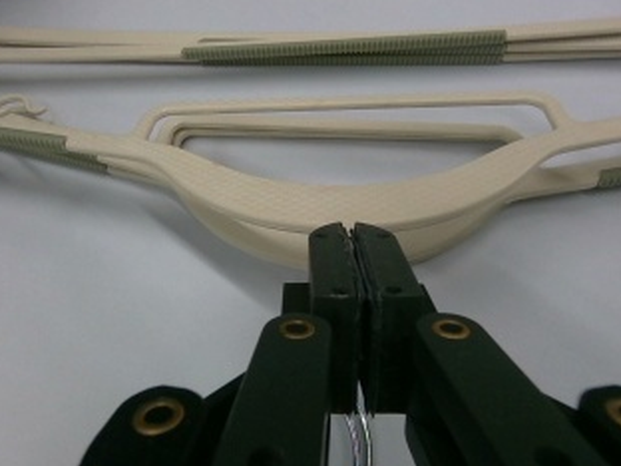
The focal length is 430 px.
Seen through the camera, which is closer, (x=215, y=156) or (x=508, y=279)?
(x=508, y=279)

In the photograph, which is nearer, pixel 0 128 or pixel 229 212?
pixel 229 212

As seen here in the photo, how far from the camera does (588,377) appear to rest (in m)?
0.13

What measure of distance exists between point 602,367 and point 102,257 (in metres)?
0.18

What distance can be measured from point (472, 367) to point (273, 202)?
0.220 feet

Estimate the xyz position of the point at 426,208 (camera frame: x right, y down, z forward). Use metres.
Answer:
(0.029, -0.006, 0.109)

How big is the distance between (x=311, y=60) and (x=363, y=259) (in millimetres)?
158

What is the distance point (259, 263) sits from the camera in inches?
6.38

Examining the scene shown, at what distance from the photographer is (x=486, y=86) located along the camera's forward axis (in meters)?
0.20

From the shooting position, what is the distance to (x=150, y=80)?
0.22 meters

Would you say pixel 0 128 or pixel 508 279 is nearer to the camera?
pixel 508 279

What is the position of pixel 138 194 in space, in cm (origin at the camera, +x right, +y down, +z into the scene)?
(-7.3, -1.6, 18.4)

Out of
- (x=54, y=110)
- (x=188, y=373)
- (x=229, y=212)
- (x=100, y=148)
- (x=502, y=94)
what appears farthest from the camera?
(x=54, y=110)

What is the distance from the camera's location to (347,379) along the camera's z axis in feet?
0.24

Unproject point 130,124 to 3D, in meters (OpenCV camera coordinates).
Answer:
(-0.085, -0.051, 0.204)

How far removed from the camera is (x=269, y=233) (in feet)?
0.47

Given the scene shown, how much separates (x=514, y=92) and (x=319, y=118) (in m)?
0.09

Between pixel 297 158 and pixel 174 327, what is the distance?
0.279ft

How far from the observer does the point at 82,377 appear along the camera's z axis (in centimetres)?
14.6

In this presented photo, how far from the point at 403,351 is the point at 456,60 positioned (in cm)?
17.7

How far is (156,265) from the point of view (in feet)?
0.54

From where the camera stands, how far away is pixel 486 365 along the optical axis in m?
0.06

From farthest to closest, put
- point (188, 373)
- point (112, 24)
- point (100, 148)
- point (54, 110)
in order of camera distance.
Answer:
1. point (112, 24)
2. point (54, 110)
3. point (100, 148)
4. point (188, 373)
